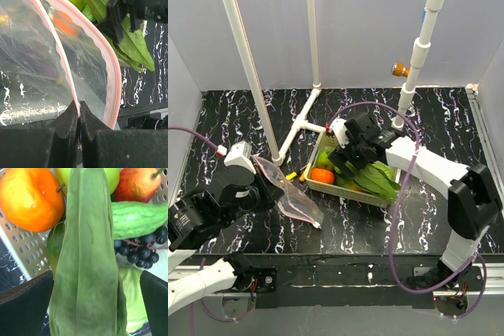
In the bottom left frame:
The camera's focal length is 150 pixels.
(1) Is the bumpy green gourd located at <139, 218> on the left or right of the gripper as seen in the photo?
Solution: right
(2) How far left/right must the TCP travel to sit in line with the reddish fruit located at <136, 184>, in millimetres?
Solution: right by 47
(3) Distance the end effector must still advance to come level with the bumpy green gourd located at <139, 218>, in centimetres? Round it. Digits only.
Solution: 6
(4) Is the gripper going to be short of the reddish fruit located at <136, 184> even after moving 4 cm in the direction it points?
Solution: yes
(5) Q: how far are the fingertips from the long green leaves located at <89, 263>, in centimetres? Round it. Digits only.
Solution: 3
